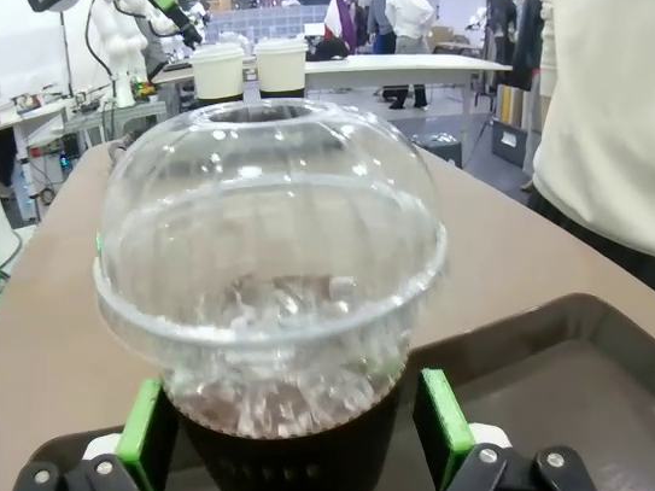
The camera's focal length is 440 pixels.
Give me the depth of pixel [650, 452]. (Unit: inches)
7.2
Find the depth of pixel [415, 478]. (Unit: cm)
19.8
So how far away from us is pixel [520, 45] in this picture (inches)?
95.9
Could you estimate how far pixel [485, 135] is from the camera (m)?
3.833
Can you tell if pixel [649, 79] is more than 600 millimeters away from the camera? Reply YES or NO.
NO
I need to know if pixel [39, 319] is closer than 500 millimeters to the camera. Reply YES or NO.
YES
